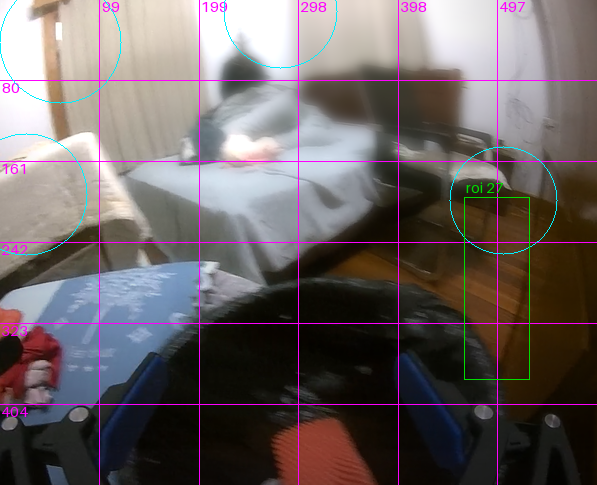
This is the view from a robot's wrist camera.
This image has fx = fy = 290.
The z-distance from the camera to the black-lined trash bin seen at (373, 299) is 0.31m.
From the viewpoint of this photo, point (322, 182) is 1.08m away.
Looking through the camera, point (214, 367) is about 0.29m away.
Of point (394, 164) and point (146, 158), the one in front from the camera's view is point (394, 164).
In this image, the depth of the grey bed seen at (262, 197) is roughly 0.92m.
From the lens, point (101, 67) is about 1.78m away.
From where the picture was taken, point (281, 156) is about 1.33m away.
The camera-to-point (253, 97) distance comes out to 1.62m.
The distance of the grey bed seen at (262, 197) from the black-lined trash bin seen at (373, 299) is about 0.68m.
